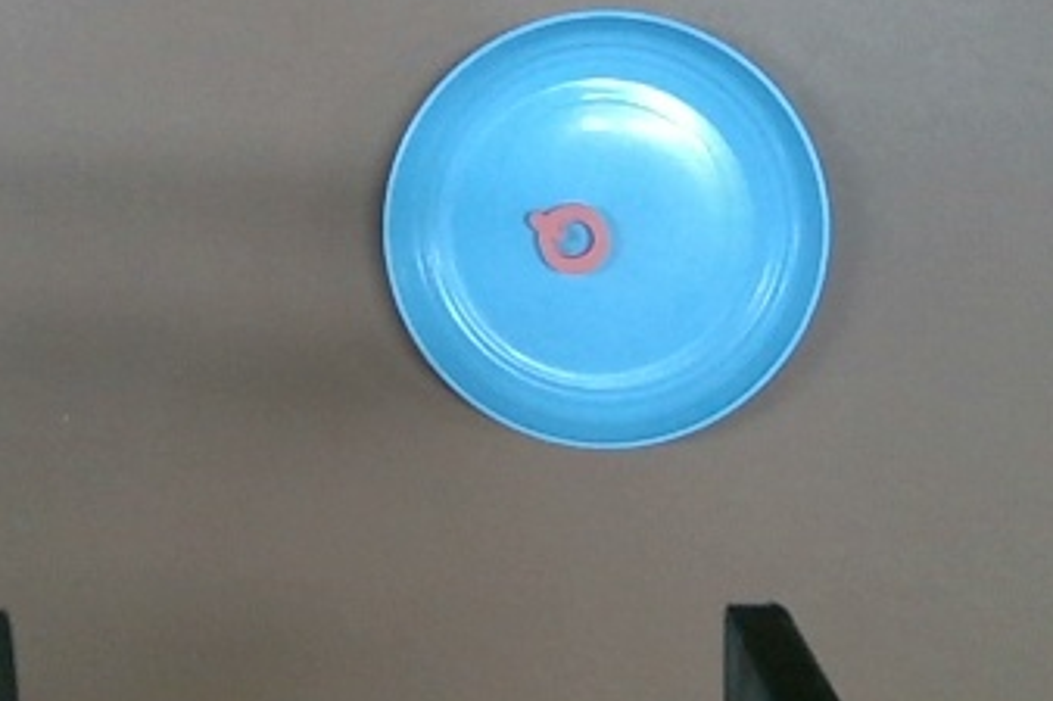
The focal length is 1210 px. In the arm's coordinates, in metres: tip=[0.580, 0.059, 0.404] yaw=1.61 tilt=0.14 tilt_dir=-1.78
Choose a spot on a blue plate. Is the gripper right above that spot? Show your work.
Blue plate: pixel (609, 225)
Where the gripper would land: (535, 242)
Error right in the picture ≈ 0.034 m
Error up in the picture ≈ 0.008 m
Picture right, in the arm's axes = (cos(yaw), sin(yaw)) = (cos(1.61), sin(1.61)) = (-0.039, 0.999)
Picture up, in the arm's axes = (-sin(yaw), cos(yaw)) = (-0.999, -0.039)
Move = error right * picture right + error up * picture up = 0.034 * (-0.039, 0.999) + 0.008 * (-0.999, -0.039) = (-0.009, 0.034) m
Target = tip + move = (0.580, 0.059) + (-0.009, 0.034) = (0.571, 0.093) m
Distance to move = sqrt((-0.009)^2 + 0.034^2) = 0.035 m
Lined up (within 0.02 m)? 0.035 >= 0.02, so no
